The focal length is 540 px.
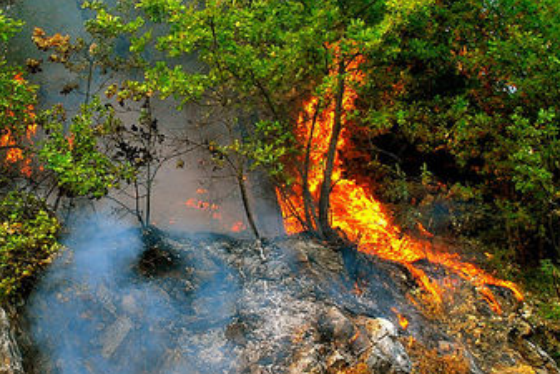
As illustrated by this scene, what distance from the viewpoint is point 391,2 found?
914cm

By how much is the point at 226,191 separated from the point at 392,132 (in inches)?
215

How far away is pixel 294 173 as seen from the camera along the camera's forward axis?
14689 mm

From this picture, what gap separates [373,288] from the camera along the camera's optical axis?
1101 centimetres

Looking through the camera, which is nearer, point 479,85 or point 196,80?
point 196,80

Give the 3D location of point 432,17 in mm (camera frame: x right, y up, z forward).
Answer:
(3175, 3640, 12022)

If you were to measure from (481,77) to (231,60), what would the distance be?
20.1ft

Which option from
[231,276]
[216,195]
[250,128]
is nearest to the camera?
[231,276]

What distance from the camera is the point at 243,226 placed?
53.7 feet

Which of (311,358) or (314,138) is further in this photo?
(314,138)

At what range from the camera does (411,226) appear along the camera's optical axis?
14338 millimetres

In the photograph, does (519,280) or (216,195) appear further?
(216,195)

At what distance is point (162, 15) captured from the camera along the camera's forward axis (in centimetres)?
982

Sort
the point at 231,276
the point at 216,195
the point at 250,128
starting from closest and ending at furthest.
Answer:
1. the point at 231,276
2. the point at 250,128
3. the point at 216,195

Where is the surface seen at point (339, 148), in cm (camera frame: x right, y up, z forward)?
(159, 111, 1567)

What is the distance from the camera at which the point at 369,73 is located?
11.2m

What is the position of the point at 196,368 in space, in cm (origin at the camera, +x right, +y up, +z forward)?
(-137, -288, 884)

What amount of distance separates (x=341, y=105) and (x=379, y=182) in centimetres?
524

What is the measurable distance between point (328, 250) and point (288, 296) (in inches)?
67.7

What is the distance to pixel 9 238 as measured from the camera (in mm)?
6989

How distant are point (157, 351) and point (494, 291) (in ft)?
22.2

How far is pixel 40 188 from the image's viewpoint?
32.5ft

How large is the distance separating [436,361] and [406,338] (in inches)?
20.8
